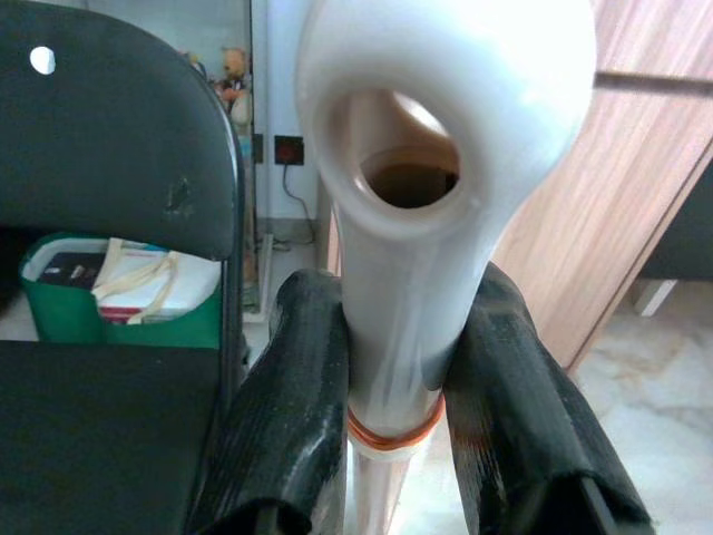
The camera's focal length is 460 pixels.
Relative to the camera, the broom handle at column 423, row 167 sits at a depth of 6.5 centimetres.
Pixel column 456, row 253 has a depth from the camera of 6.0 centimetres.
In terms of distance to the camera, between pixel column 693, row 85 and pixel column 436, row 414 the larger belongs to pixel column 693, row 85.
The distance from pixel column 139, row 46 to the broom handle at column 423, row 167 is 37.3 centimetres.
